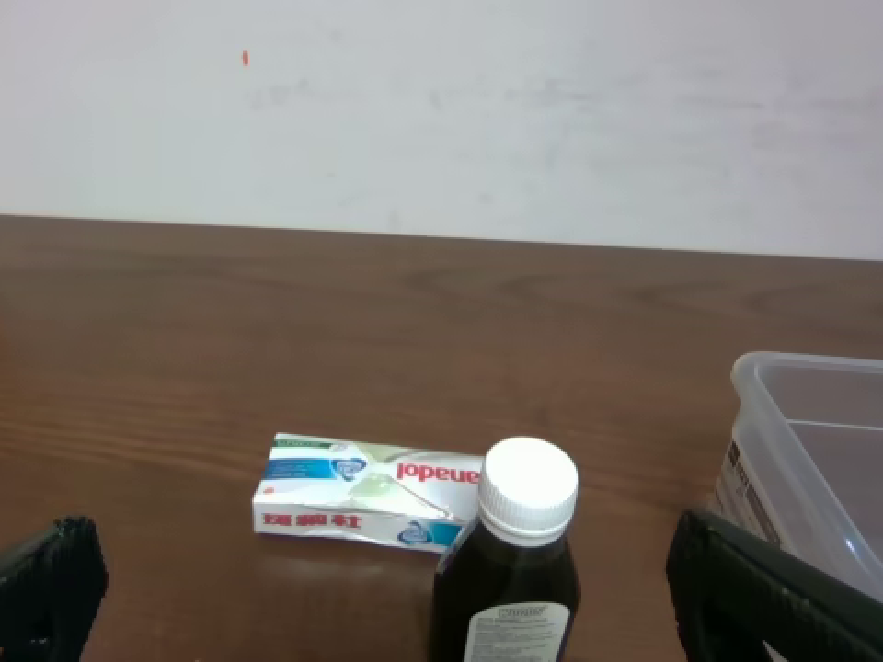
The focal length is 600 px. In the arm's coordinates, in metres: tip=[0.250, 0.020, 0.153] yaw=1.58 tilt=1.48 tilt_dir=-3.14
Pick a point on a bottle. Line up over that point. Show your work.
Bottle: at (504, 580)
Going straight down, the gripper lands: below the image
Gap right in the image ≈ 0.047 m
Gap up in the image ≈ 0.058 m
Image right, in the arm's axes = (cos(yaw), sin(yaw)) = (cos(1.58), sin(1.58)) = (-0.009, 1.000)
Image up, in the arm's axes = (-sin(yaw), cos(yaw)) = (-1.000, -0.009)
Move = gap right * image right + gap up * image up = 0.047 * (-0.009, 1.000) + 0.058 * (-1.000, -0.009) = (-0.058, 0.046) m
Target = tip + move = (0.250, 0.020) + (-0.058, 0.046) = (0.192, 0.066) m
Length of the move = sqrt((-0.058)^2 + 0.046^2) = 0.074 m
Lined up already (within 0.02 m)? 0.074 >= 0.02, so no
